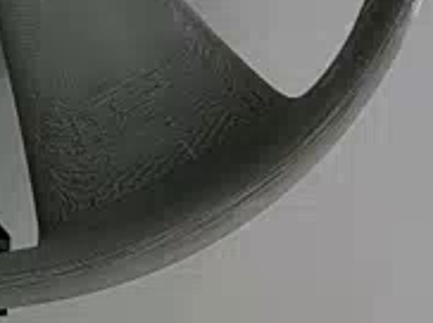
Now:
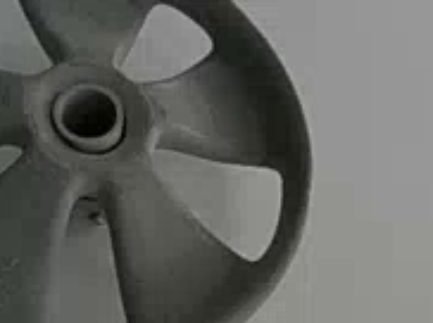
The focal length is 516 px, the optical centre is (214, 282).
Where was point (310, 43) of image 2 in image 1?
out of view
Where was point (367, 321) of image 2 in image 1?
out of view
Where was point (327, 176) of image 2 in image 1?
out of view
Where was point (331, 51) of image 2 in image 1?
out of view
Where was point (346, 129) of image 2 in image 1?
out of view
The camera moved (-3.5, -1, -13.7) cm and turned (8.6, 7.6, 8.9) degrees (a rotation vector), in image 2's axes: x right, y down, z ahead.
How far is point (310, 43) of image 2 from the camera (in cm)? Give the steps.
Match in image 1: out of view, so can't triangulate
Depth ≈ 47.5 cm
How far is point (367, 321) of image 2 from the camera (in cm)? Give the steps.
Match in image 1: out of view, so can't triangulate
Depth ≈ 41.0 cm
